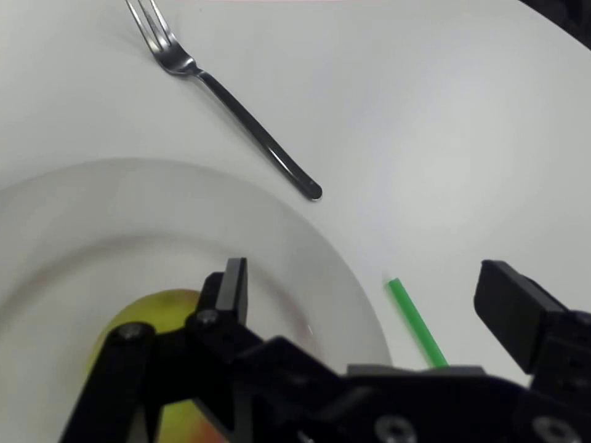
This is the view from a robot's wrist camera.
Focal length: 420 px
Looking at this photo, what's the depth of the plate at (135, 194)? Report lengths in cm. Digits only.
22.5
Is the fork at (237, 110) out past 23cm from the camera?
yes
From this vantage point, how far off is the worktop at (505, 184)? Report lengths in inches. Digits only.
16.6
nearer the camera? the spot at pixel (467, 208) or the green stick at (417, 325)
green stick at (417, 325)
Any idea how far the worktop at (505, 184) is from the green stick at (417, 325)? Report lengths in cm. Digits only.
20.3
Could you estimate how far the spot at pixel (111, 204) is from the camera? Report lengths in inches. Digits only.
8.6
